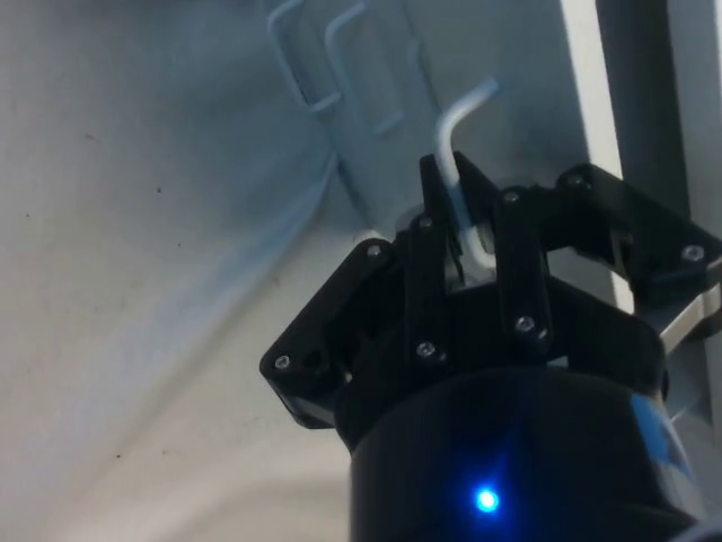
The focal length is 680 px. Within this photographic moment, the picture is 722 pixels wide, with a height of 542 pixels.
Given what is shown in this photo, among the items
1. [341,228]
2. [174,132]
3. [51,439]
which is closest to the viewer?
[174,132]

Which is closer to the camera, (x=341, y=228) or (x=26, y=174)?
(x=26, y=174)

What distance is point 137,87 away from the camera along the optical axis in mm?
444

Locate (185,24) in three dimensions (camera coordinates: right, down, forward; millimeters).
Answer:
(-114, -166, 444)

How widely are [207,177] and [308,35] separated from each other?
133mm

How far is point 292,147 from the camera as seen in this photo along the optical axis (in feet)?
1.694

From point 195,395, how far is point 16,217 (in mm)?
197

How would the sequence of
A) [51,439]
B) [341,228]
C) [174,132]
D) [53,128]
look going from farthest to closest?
[341,228] → [51,439] → [174,132] → [53,128]

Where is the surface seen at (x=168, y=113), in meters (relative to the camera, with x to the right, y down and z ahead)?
(-0.130, -0.113, 0.461)

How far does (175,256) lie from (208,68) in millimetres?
135

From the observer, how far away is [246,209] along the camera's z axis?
51.6 cm

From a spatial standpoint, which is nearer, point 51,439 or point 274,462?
point 51,439

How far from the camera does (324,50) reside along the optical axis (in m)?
0.400

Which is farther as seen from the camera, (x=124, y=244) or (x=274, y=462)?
(x=274, y=462)

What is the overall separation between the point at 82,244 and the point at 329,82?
0.651 feet

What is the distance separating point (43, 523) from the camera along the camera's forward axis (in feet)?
1.735

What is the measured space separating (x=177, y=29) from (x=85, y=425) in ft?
0.956

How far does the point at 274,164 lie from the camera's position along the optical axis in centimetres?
51.4

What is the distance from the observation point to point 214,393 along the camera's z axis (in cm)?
56.5

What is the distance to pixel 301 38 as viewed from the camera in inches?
16.64

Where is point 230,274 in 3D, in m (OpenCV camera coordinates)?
(-0.103, -0.006, 0.530)

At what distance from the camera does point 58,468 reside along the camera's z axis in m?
0.518

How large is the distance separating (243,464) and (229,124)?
0.299 metres
